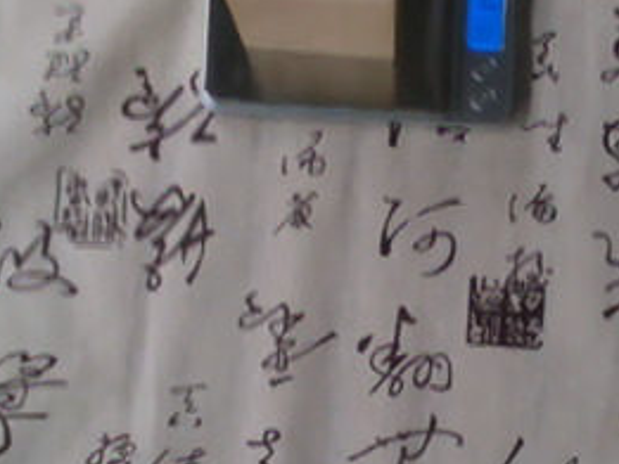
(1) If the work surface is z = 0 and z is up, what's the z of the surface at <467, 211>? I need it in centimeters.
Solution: 0.0 centimetres
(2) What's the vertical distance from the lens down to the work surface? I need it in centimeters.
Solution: 42.7 centimetres
